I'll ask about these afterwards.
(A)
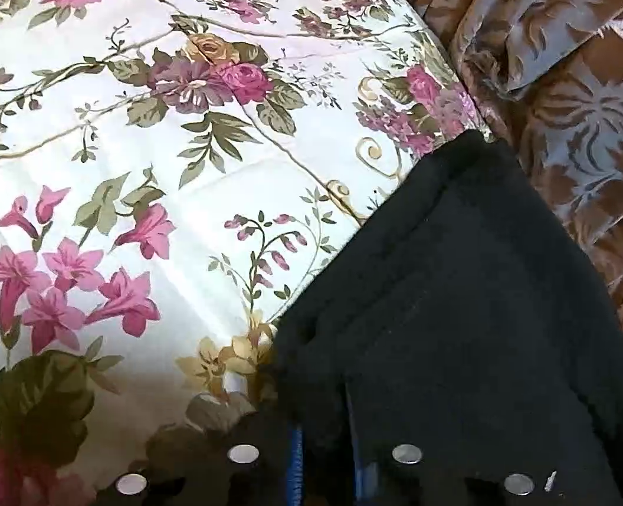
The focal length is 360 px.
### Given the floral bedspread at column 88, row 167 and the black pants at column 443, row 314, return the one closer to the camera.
The floral bedspread

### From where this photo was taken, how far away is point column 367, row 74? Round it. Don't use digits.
Twenty-four centimetres

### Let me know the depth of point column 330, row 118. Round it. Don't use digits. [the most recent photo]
Twenty centimetres

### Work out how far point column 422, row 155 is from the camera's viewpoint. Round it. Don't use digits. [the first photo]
Twenty-four centimetres

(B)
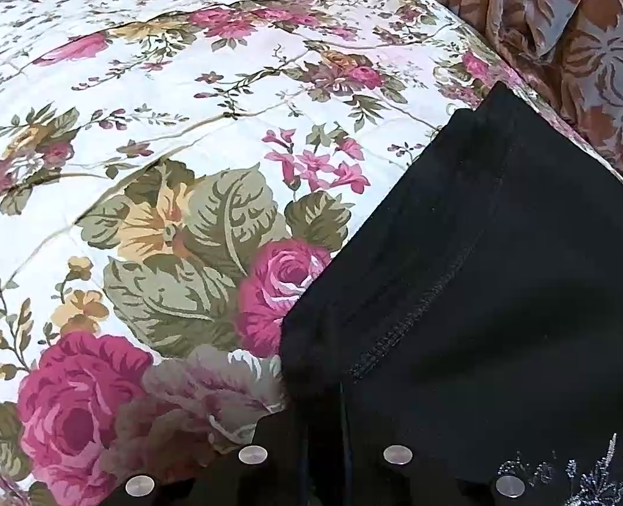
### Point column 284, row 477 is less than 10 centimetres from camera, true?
Yes

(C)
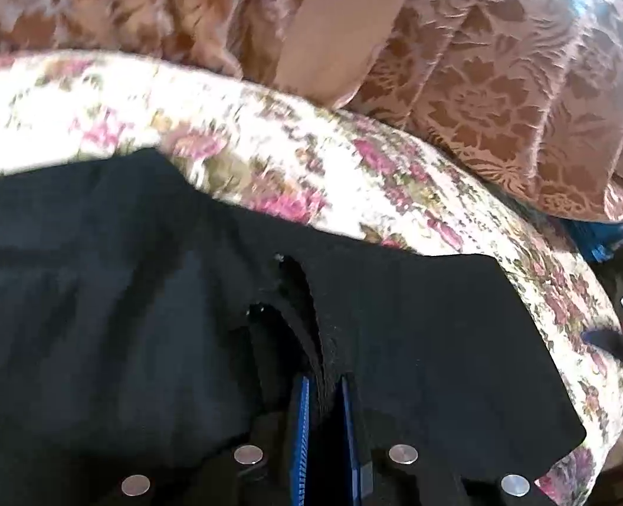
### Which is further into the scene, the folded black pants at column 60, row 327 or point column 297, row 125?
Point column 297, row 125

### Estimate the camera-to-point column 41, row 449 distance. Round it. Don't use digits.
Ten centimetres

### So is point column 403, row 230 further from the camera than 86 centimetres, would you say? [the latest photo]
No

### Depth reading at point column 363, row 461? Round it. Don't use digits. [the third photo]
Seven centimetres

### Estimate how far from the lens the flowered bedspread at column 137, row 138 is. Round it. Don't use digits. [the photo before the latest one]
Sixteen centimetres

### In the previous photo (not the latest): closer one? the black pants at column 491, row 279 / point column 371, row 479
Point column 371, row 479

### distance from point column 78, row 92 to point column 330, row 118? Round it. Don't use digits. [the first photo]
Thirteen centimetres

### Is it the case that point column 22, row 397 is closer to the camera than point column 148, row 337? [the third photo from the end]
Yes

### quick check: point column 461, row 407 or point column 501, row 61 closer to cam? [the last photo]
Point column 461, row 407

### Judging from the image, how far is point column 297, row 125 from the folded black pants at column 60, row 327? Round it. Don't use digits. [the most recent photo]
Thirty-four centimetres

